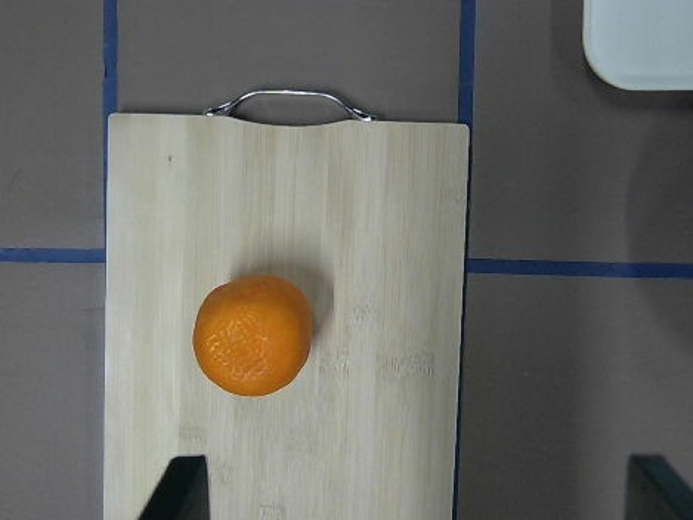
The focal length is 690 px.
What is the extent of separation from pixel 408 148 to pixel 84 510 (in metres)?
0.347

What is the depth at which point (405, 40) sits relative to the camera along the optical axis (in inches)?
17.62

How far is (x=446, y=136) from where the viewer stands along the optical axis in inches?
17.40

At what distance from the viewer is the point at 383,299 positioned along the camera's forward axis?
45.8 cm

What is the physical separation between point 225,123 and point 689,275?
0.325m

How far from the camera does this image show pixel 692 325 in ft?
1.495

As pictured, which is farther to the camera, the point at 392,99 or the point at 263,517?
the point at 263,517

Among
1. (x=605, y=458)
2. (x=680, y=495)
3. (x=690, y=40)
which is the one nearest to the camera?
(x=680, y=495)

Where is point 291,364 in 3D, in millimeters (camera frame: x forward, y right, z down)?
(407, -32, 61)

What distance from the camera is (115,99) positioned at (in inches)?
18.42

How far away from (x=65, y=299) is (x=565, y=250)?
13.66 inches

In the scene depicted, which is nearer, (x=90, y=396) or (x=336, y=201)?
(x=336, y=201)

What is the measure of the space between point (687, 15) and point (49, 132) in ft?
1.419

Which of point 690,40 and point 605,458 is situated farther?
point 605,458

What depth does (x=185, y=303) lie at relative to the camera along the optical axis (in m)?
0.469

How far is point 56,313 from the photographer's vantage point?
0.490 m

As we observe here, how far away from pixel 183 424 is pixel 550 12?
370 mm

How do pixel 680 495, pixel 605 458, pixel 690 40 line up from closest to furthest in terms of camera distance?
pixel 680 495 < pixel 690 40 < pixel 605 458

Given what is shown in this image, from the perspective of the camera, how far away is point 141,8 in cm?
45.9

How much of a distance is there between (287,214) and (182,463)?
31.9 centimetres

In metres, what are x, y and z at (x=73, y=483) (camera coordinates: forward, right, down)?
(0.504, -0.196, 0.161)

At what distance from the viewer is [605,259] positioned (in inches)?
17.90

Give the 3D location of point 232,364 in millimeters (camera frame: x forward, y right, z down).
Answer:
(403, -66, 60)
